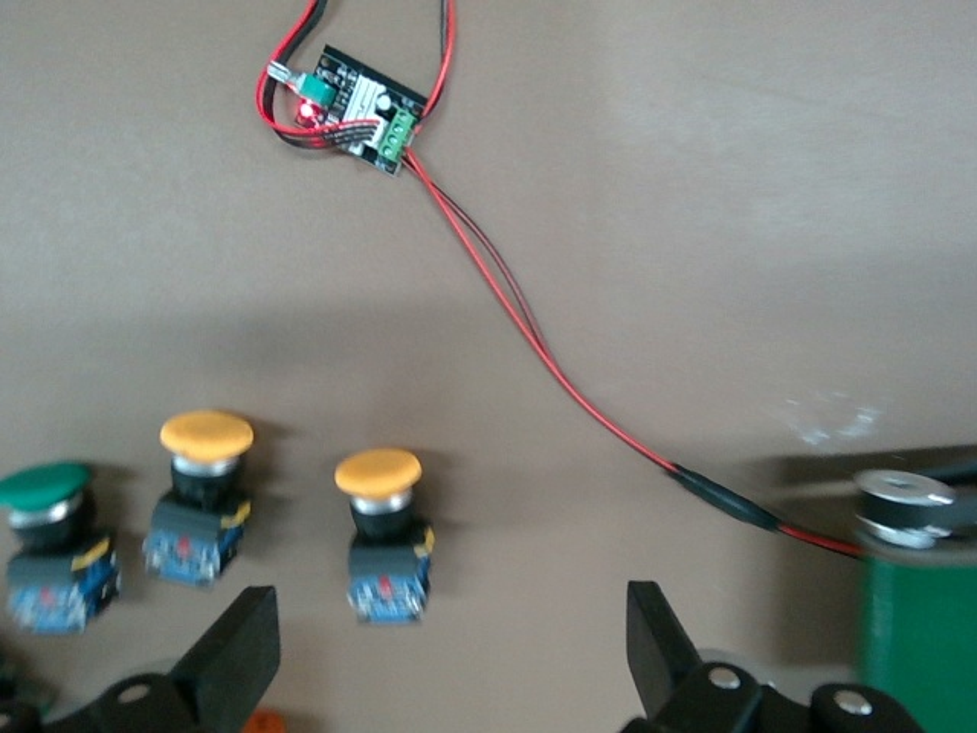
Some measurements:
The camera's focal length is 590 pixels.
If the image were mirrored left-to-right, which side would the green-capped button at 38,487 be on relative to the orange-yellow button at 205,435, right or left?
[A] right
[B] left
A
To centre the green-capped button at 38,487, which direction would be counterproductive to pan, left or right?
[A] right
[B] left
A
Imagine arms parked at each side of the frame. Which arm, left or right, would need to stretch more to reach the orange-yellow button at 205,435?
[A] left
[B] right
B
